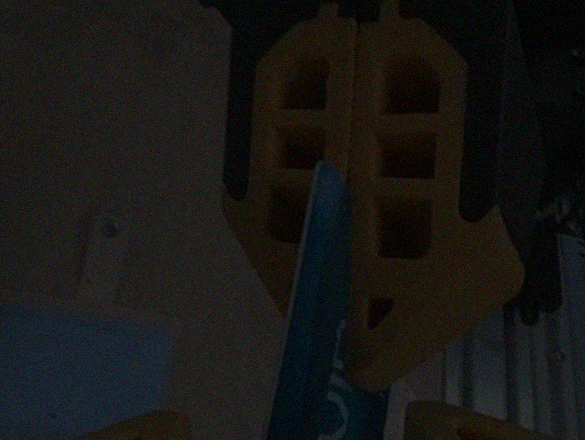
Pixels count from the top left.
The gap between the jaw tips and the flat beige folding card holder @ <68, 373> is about 0.301 m.
